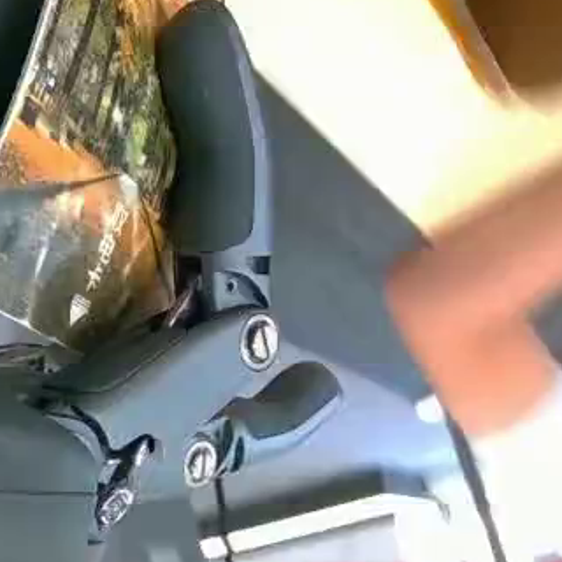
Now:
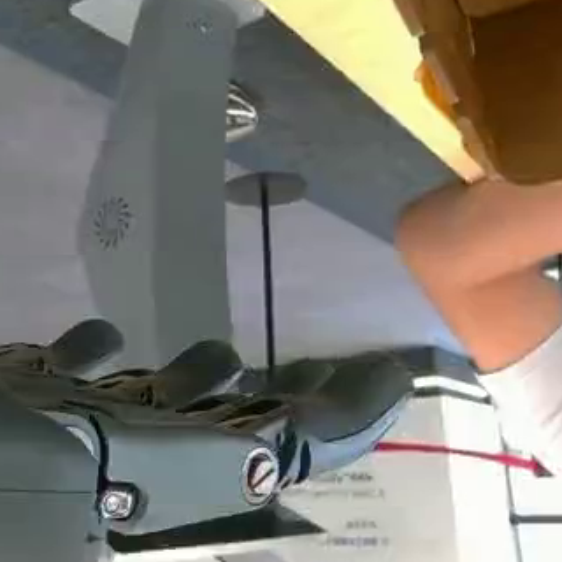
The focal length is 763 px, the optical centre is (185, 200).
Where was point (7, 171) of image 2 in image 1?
out of view
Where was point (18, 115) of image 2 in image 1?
out of view
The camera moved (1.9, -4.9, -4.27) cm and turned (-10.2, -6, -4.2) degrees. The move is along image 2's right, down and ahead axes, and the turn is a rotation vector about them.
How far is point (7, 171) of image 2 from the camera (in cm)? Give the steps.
In image 1: out of view, so can't triangulate
Depth by eye ≈ 242.8 cm
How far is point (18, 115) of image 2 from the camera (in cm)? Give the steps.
In image 1: out of view, so can't triangulate
Depth by eye ≈ 209.2 cm
